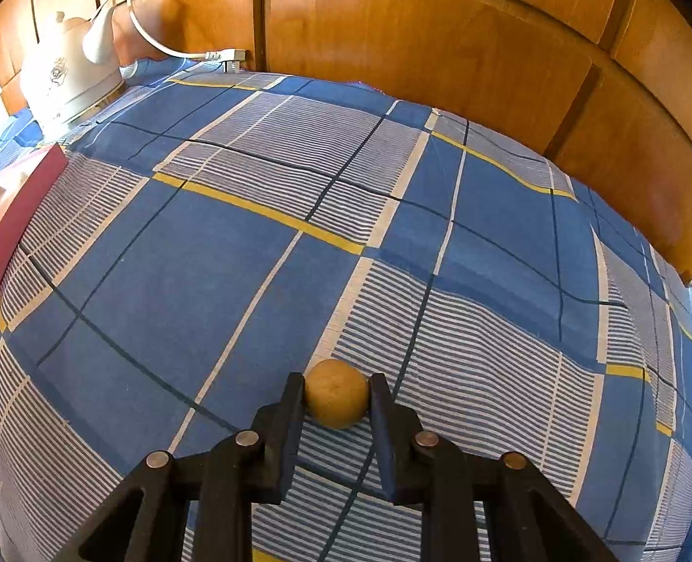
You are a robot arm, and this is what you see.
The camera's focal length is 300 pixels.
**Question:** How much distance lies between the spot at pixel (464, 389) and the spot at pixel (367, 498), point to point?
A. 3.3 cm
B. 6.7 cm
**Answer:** B

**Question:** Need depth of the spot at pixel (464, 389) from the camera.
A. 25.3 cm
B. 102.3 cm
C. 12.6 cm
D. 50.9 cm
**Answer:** C

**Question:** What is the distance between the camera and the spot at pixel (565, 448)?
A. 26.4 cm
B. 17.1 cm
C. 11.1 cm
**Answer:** C

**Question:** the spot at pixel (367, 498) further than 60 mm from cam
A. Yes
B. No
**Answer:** A

